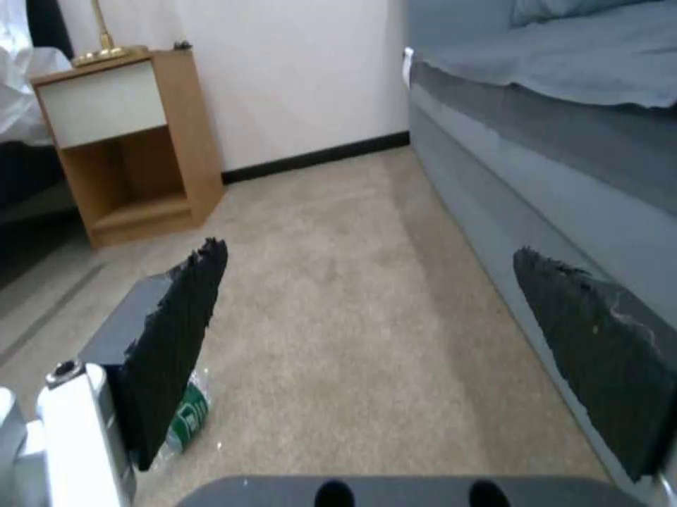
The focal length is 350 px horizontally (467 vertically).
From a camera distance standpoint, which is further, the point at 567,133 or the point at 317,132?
the point at 317,132

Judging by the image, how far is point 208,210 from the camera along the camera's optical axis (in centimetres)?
128.8

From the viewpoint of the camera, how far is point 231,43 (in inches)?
54.51

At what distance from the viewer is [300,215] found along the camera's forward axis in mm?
1117

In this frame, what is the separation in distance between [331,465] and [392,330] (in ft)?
0.753

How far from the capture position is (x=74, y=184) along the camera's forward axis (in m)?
1.144

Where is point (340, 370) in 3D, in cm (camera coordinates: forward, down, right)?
(56.6, 14.4, 0.1)

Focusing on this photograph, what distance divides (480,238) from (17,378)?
0.984m

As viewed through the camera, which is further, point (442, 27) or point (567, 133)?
point (442, 27)

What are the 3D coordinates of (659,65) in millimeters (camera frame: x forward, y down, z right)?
(275, -115, 256)

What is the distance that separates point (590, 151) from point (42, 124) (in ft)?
4.652

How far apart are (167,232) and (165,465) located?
85.9 cm

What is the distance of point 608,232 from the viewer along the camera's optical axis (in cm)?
30.7

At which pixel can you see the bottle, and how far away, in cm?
(187, 415), 49.0 cm

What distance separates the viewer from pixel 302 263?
870 millimetres

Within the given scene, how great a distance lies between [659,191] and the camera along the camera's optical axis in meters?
0.253

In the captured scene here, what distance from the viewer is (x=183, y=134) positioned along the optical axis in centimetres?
117.9

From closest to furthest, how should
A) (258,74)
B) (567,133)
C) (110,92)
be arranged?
(567,133) < (110,92) < (258,74)
